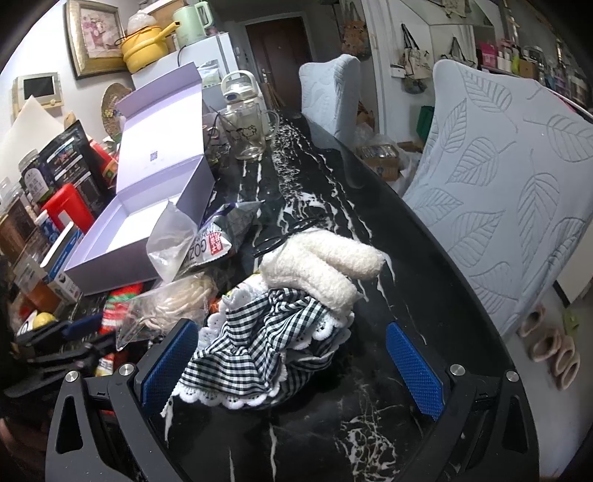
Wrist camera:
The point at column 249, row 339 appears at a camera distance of 0.114m.
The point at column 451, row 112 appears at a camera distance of 0.325m.
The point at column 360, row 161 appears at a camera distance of 0.351m.
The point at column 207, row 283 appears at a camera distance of 0.178m.
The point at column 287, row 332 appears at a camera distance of 0.099m.
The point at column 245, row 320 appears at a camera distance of 0.116m.
